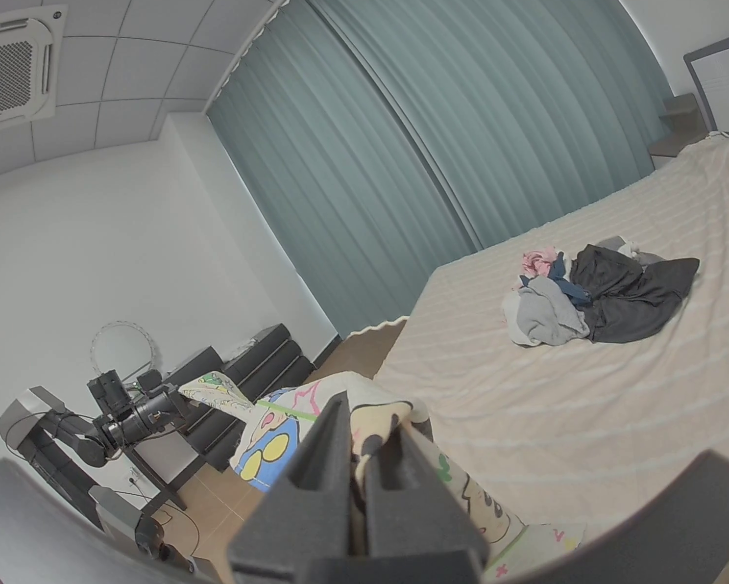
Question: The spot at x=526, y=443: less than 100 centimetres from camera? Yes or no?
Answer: yes

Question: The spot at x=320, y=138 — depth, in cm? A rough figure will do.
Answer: 175 centimetres

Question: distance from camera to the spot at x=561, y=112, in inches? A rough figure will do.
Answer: 41 inches

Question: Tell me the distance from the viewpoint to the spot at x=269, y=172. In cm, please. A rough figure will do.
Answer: 208 centimetres

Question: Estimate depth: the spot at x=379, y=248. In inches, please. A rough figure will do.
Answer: 80 inches

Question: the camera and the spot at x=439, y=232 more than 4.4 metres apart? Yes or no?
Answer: no

